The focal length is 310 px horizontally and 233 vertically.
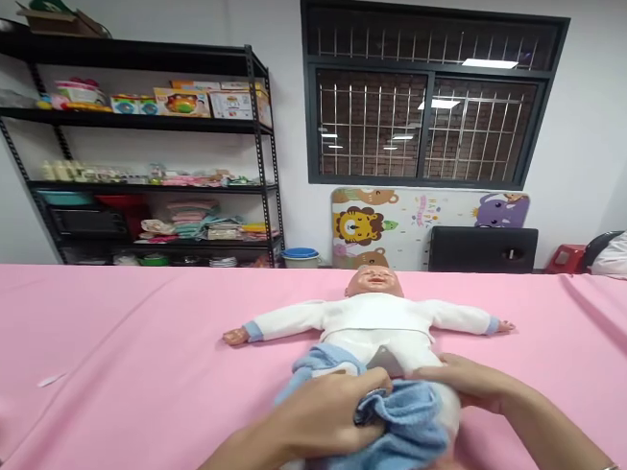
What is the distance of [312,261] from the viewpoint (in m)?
2.431

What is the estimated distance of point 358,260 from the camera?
7.912 ft

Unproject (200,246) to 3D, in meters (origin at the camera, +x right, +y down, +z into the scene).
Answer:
(-0.830, 0.133, 2.540)

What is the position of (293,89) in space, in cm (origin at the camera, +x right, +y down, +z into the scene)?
(-10.7, -125.2, 227.8)

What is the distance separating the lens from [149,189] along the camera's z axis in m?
2.488

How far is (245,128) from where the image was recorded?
2.102 meters

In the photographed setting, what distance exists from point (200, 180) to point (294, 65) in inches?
45.30

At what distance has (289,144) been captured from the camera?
2.364 m

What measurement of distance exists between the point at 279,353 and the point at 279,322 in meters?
0.066

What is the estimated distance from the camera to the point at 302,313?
1.693ft

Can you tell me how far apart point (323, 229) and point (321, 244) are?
158mm

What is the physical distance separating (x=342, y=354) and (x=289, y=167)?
2204 mm

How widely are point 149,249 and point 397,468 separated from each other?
2823mm

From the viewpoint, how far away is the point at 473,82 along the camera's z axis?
2316mm

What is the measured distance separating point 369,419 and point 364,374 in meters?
0.046

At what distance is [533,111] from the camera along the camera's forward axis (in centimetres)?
210.7

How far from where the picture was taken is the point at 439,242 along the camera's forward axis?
226.3cm

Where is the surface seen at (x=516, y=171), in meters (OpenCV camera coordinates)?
(1.609, -0.682, 2.285)
